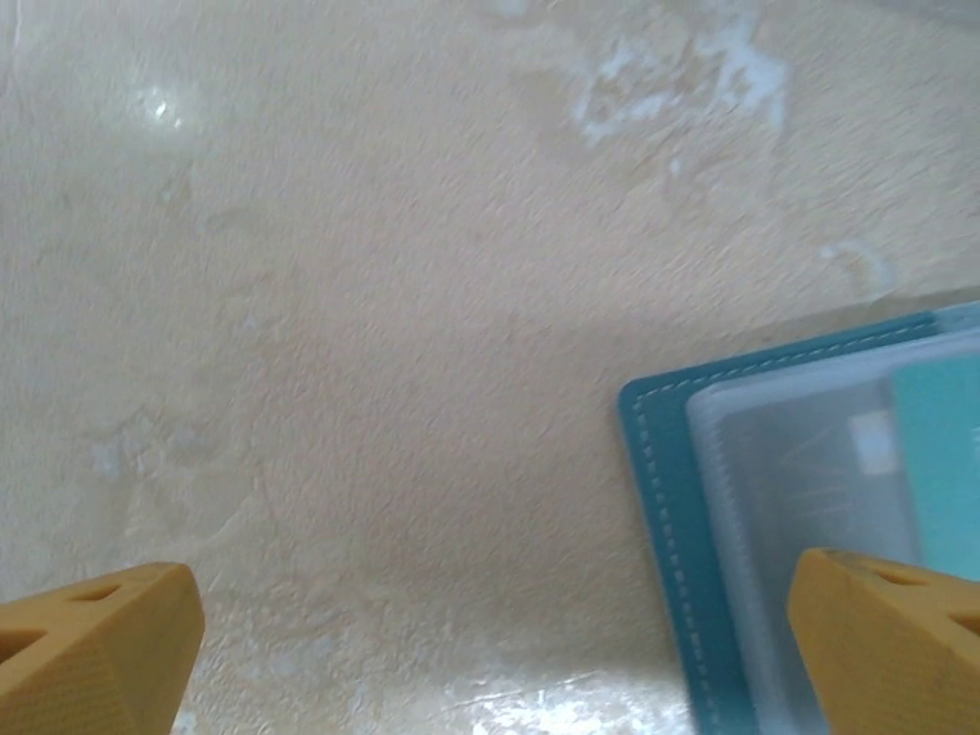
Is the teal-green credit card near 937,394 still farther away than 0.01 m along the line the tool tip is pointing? yes
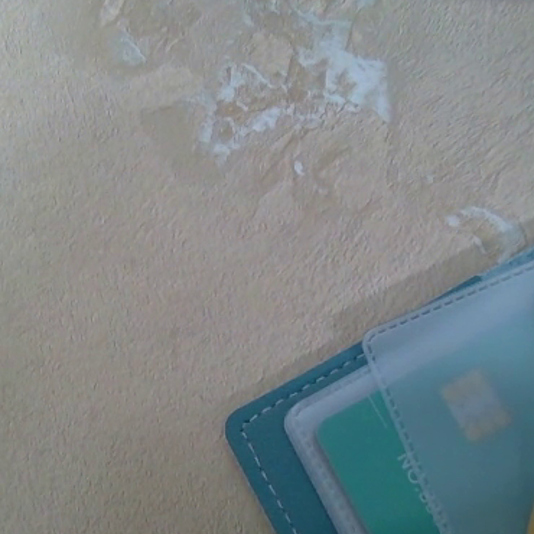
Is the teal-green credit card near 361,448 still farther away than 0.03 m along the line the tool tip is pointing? no
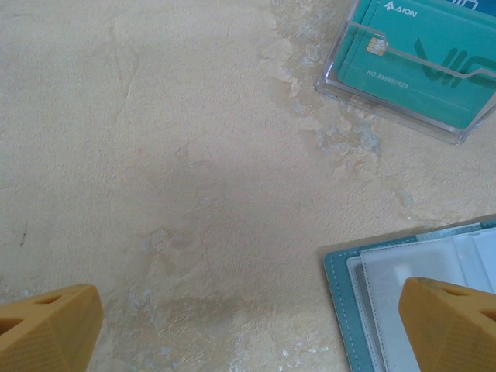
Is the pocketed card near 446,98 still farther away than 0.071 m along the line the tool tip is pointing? yes
